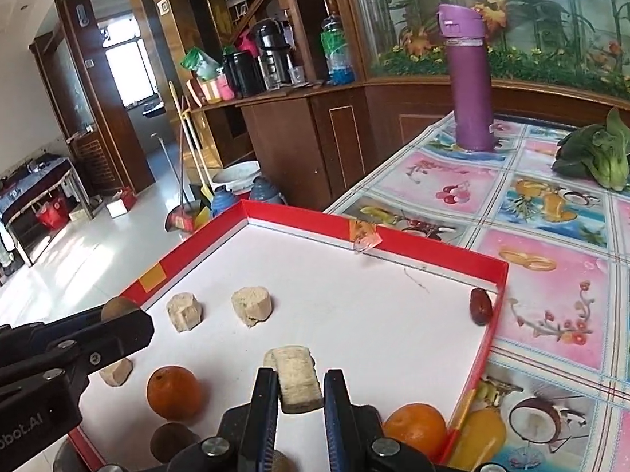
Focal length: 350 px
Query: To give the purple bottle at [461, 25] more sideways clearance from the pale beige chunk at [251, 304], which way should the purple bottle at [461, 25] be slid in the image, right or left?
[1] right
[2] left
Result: [1]
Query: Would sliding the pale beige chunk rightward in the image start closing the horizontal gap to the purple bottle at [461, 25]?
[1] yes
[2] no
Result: [1]
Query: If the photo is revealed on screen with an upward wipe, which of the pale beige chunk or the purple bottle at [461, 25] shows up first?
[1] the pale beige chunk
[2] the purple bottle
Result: [1]
